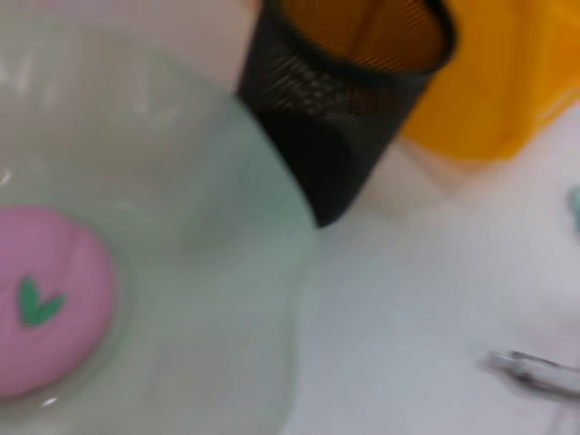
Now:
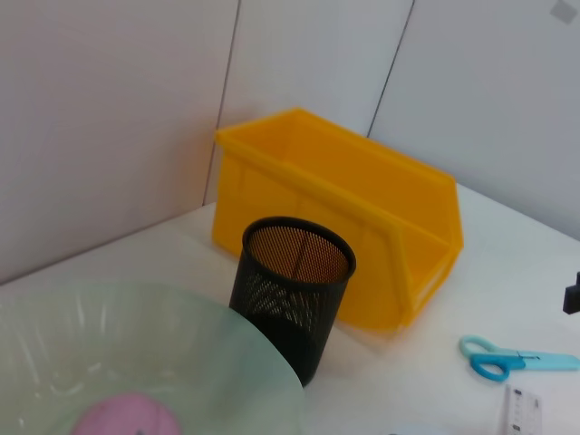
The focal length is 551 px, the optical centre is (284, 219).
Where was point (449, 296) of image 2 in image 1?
[570, 123]
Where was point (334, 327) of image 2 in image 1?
[394, 146]
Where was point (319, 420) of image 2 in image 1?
[341, 278]
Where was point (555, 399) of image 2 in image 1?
out of view
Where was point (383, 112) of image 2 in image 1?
out of view
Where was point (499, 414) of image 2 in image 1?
out of view
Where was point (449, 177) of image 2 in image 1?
out of view
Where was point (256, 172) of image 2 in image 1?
out of view
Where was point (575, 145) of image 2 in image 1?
out of view
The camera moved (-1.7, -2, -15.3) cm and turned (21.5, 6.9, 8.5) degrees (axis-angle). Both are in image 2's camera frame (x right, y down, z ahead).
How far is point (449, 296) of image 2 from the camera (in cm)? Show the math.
Match in image 1: (570, 123)
Lens distortion: small
With the camera's turn undone = (570, 123) rotated by (-21.5, -6.9, -8.5) degrees = (487, 297)
Disparity in x = 487 - 449 = 38 px
Pixels from centre = 487 - 284 = 203 px
Depth = (focal length * move right - pixels from centre * move ahead) / disparity = (551 * (-1.7) - 203 * (-15.3)) / 38 = (-936.7 - (-3105.9)) / 38 = 2169.2 / 38 = 57.1 cm
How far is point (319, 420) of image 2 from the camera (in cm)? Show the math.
Match in image 1: (341, 278)
Lens distortion: small
With the camera's turn undone = (341, 278) rotated by (-21.5, -6.9, -8.5) degrees = (302, 500)
Disparity in y = 500 - 420 = 80 px
Pixels from centre = 500 - 219 = 281 px
Depth = (focal length * move down - pixels from centre * move ahead) / disparity = (551 * (-2) - 281 * (-15.3)) / 80 = (-1102 - (-4299.3)) / 80 = 3197.3 / 80 = 40.0 cm
